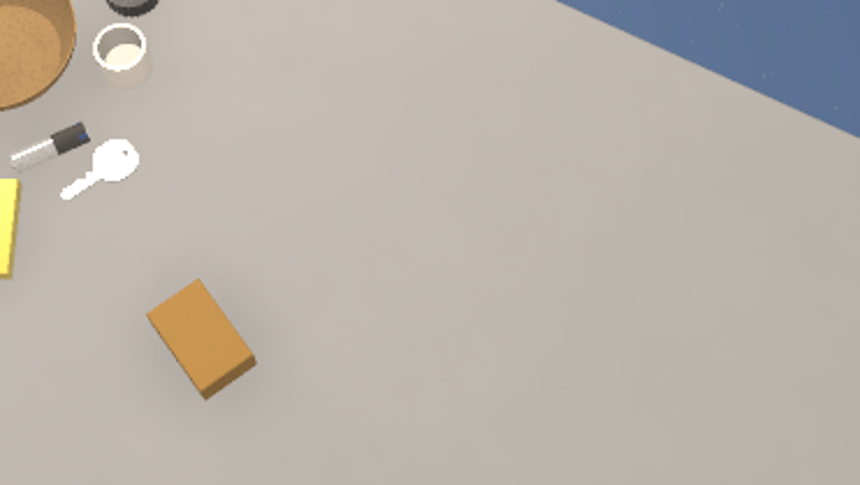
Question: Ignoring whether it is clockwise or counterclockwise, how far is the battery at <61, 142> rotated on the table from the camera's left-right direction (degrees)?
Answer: approximately 27°

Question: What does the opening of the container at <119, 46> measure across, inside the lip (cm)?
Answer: approximately 2.9 cm

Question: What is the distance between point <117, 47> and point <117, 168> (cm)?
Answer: approximately 8.4 cm

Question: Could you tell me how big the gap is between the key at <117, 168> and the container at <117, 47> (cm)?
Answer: approximately 3.6 cm

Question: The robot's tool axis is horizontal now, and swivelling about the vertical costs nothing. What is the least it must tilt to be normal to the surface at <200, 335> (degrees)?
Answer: approximately 90°

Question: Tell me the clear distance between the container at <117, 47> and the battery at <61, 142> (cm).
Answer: approximately 3.3 cm

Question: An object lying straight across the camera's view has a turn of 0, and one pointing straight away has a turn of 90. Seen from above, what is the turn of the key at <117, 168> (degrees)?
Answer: approximately 38°

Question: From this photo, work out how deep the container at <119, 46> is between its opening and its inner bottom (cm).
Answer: approximately 2.4 cm

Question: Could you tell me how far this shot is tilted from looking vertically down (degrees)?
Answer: approximately 19°

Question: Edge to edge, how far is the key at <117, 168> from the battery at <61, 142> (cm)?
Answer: approximately 0.7 cm

